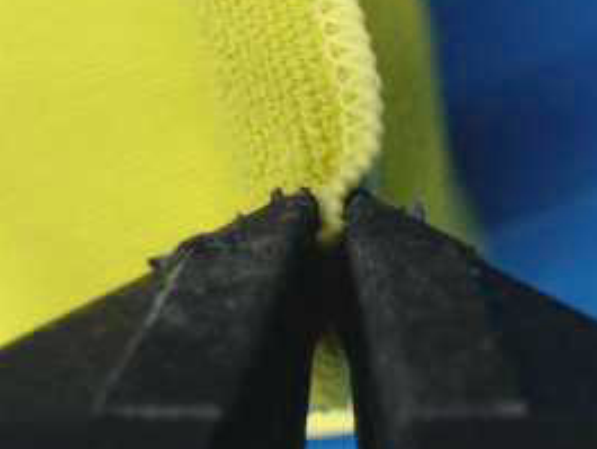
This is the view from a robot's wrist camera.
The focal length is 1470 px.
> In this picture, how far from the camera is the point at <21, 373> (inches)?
3.5 inches
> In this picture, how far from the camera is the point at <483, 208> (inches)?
10.5 inches
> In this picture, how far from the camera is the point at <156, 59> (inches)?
10.3 inches
